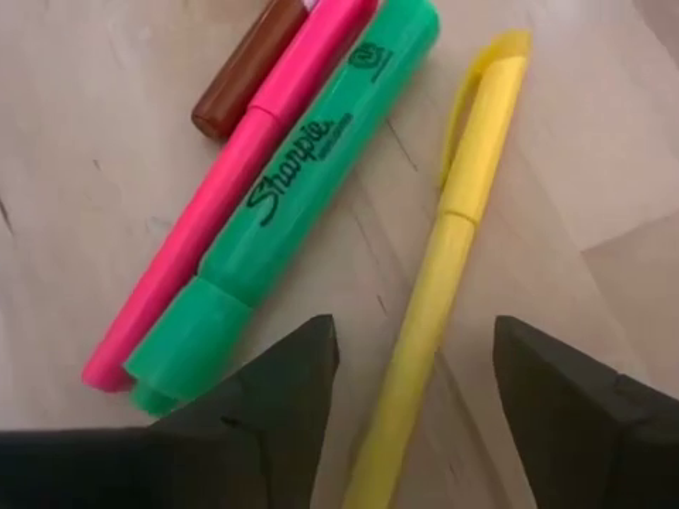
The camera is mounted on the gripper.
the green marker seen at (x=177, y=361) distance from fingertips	53 mm
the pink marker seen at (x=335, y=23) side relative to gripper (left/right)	left
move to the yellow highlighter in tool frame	25 mm to the right, 62 mm up, 41 mm forward
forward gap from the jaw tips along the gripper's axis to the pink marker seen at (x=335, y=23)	31 mm
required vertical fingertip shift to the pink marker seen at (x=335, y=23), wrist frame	70 mm up
